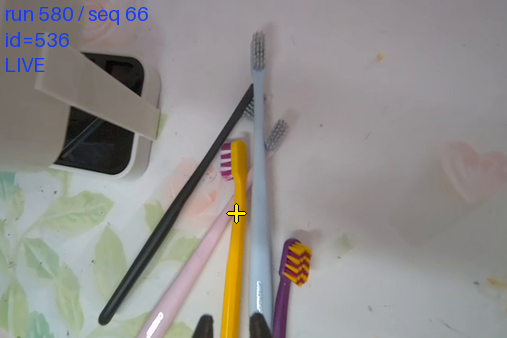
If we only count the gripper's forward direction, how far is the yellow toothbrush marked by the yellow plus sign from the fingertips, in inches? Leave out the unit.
3.4

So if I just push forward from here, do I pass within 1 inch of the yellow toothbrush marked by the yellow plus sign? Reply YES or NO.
YES.

